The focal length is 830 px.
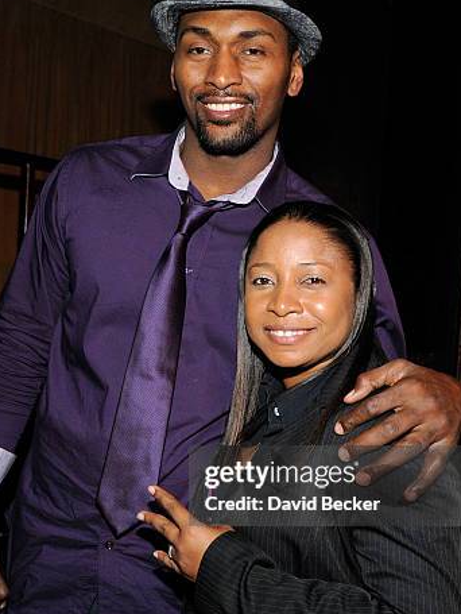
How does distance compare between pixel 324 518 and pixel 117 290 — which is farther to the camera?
pixel 117 290

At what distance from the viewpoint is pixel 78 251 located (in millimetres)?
1562

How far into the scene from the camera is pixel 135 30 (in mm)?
6323

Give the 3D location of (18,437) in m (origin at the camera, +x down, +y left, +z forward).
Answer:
(0.26, 0.42, 1.64)

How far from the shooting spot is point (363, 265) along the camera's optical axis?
1269 mm

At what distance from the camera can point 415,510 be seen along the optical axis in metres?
1.03

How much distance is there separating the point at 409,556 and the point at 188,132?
0.95 metres

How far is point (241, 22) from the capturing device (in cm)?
151

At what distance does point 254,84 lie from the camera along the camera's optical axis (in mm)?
1509

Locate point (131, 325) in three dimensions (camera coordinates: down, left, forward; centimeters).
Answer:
(3, 18, 152)

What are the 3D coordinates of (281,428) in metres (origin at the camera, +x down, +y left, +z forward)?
(0.18, -0.08, 1.25)

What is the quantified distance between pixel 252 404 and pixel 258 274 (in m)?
0.23

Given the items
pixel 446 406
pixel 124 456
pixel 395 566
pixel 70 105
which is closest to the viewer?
pixel 395 566

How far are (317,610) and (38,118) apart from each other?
537 centimetres

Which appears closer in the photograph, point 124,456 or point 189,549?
point 189,549

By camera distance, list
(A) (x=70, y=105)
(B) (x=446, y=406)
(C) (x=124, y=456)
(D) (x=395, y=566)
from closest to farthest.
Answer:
(D) (x=395, y=566)
(B) (x=446, y=406)
(C) (x=124, y=456)
(A) (x=70, y=105)

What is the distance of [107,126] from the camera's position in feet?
20.7

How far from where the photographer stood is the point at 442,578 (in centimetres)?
102

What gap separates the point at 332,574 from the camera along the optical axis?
1.09 meters

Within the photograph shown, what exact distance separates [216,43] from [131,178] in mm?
298

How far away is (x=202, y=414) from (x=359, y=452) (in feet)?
1.46

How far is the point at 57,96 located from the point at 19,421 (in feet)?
15.6

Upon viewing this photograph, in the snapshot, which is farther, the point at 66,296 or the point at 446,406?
the point at 66,296
